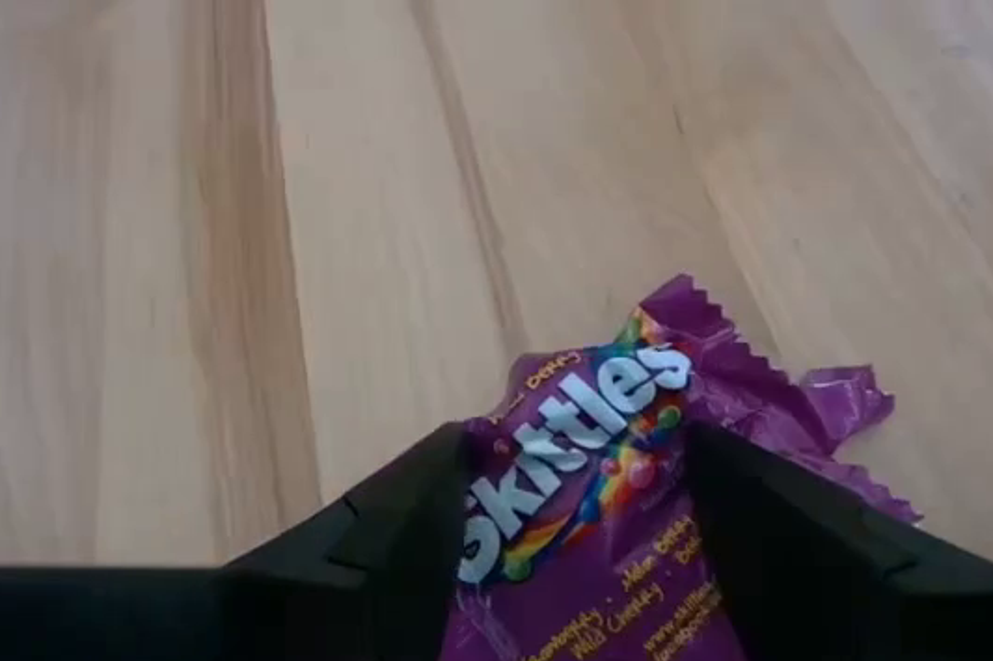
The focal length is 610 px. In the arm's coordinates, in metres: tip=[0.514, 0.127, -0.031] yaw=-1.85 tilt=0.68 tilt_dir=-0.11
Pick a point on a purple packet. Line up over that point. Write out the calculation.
Purple packet: at (587, 594)
Spot straight below the gripper: (584, 441)
Error right in the picture ≈ 0.000 m
Error up in the picture ≈ -0.026 m
Picture right, in the arm's axes = (cos(yaw), sin(yaw)) = (cos(-1.85), sin(-1.85)) = (-0.276, -0.961)
Picture up, in the arm's axes = (-sin(yaw), cos(yaw)) = (0.961, -0.276)
Move = error right × picture right + error up × picture up = 0.000 × (-0.276, -0.961) + (-0.026) × (0.961, -0.276) = (-0.025, 0.007) m
Goal = tip + move = (0.514, 0.127) + (-0.025, 0.007) = (0.489, 0.134) m
Distance to move = √((-0.025)² + 0.007²) = 0.026 m
Lined up before moving (within 0.02 m)? 0.026 ≥ 0.02, so no
